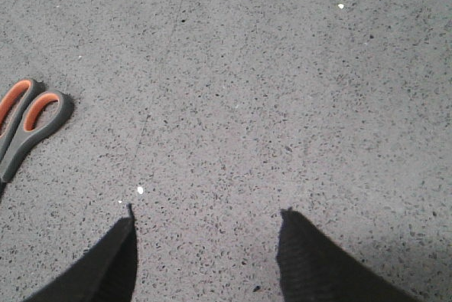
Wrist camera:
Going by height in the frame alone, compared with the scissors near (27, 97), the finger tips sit lower.
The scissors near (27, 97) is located 30.6 cm from the end effector's fingertips.
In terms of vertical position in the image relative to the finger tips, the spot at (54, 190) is further up.
